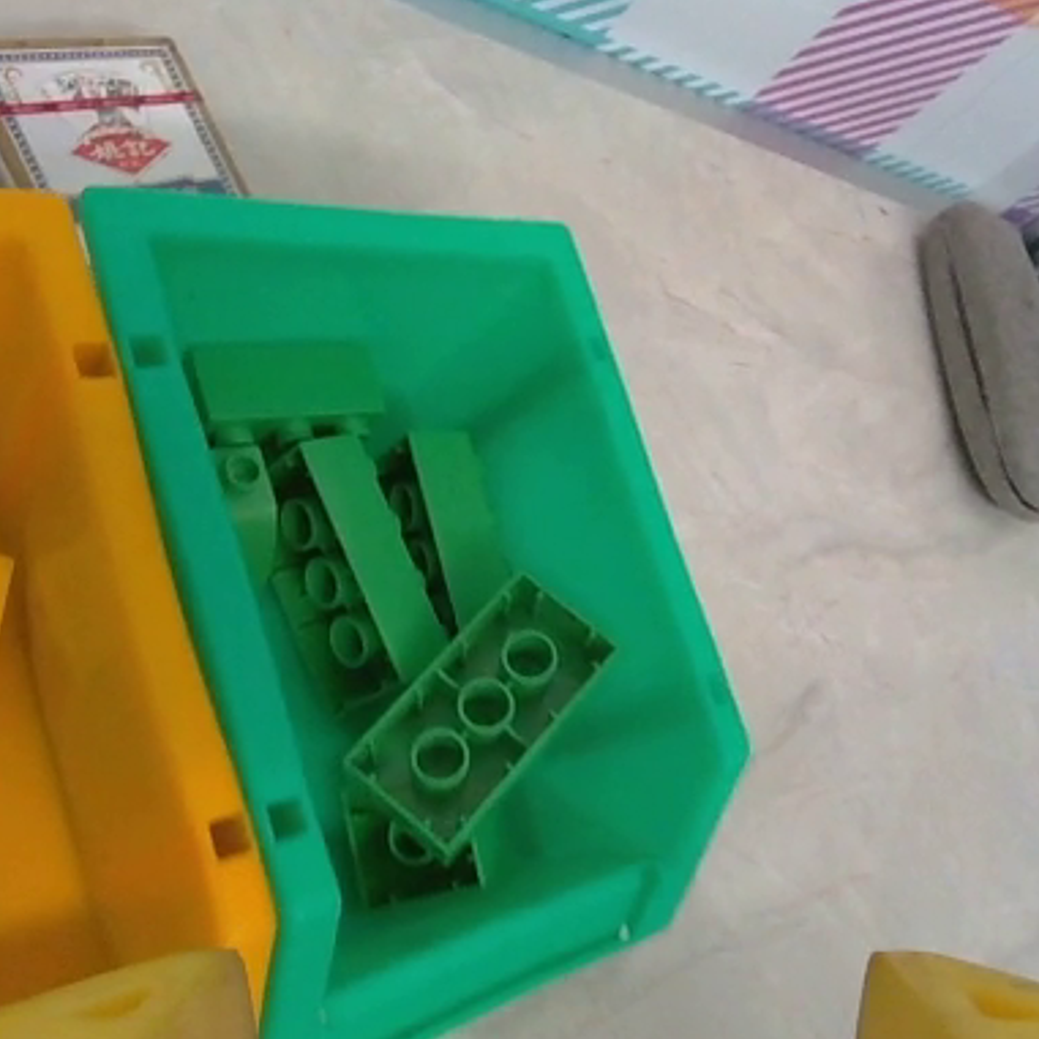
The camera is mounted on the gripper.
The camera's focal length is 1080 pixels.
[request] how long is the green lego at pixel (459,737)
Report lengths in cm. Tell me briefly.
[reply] About 6.4 cm.
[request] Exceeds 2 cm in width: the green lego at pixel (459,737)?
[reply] yes
